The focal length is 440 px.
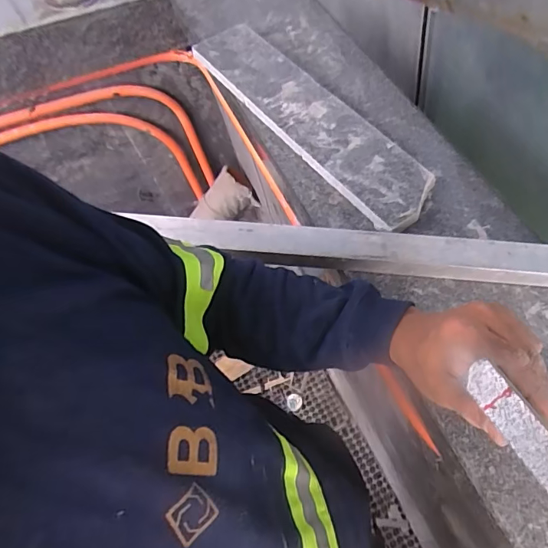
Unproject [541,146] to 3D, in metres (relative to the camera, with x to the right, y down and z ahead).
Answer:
(0.421, -0.203, 0.622)

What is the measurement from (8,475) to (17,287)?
0.266 ft

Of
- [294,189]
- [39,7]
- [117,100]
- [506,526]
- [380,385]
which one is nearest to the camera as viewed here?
[506,526]

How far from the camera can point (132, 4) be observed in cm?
86.9

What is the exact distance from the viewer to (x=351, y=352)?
361 mm

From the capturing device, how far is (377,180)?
51.7cm

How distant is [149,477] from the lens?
8.39 inches

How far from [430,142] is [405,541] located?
117.5 centimetres

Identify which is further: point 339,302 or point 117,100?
point 117,100

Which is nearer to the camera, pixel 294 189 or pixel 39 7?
pixel 294 189

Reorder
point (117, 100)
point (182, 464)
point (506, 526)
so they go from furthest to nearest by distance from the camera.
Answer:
1. point (117, 100)
2. point (506, 526)
3. point (182, 464)

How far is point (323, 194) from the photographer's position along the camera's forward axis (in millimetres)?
549

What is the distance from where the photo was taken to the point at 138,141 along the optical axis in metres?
1.143

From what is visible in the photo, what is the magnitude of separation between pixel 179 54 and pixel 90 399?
0.897 metres

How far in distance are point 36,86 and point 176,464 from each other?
35.86 inches

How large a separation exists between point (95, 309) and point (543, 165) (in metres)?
0.671

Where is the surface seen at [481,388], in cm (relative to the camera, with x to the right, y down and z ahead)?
(10.3, 5.6, 19.9)

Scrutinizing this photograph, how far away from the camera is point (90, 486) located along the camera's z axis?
191 millimetres

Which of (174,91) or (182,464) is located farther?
(174,91)

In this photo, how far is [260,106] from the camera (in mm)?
628

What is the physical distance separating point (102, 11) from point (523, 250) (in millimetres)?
822

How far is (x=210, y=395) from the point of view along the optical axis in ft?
0.874

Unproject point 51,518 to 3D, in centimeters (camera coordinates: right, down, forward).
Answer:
(-7.6, 8.8, 17.7)
